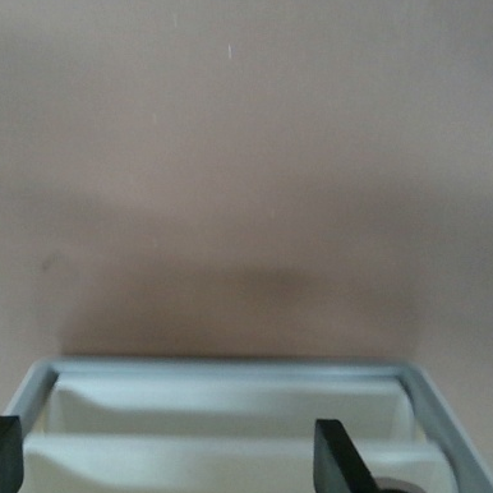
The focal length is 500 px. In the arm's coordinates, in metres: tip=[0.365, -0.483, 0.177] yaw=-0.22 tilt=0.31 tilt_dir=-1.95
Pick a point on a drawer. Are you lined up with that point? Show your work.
Drawer: at (221, 452)
Spot straight below the gripper: (197, 246)
Offset right in the image ≈ 0.016 m
Offset up in the image ≈ -0.100 m
Image right, in the arm's axes = (cos(yaw), sin(yaw)) = (cos(-0.22), sin(-0.22)) = (0.976, -0.218)
Image up, in the arm's axes = (-sin(yaw), cos(yaw)) = (0.218, 0.976)
Move = offset right × image right + offset up × image up = 0.016 × (0.976, -0.218) + (-0.100) × (0.218, 0.976) = (-0.006, -0.101) m
New position = tip + move = (0.365, -0.483) + (-0.006, -0.101) = (0.359, -0.584) m
Distance to move = √((-0.006)² + (-0.101)²) = 0.101 m
Lined up (within 0.02 m)? 0.101 ≥ 0.02, so no
